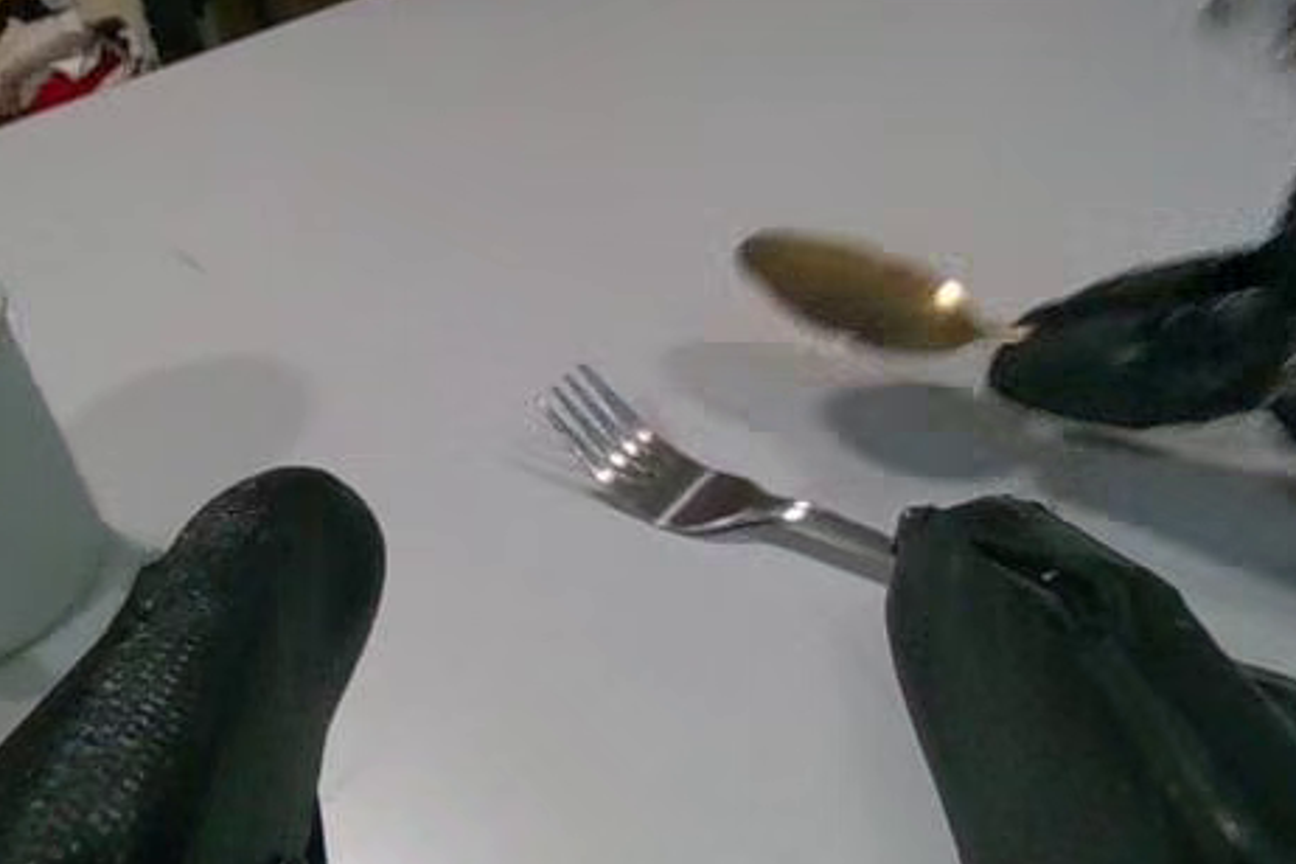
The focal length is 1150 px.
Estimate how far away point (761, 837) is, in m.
0.22
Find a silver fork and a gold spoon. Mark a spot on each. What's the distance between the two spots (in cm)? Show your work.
Silver fork: at (646, 475), depth ≈ 30.7 cm
Gold spoon: at (851, 290), depth ≈ 27.5 cm
Gap in the image plane ≈ 6.5 cm
Depth gap = 30.7 - 27.5 = 3.2 cm
Distance = √(gap in the image plane² + depth gap²) = √(6.5² + 3.2²) = 7.2 cm
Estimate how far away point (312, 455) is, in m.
0.34
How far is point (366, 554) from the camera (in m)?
0.10
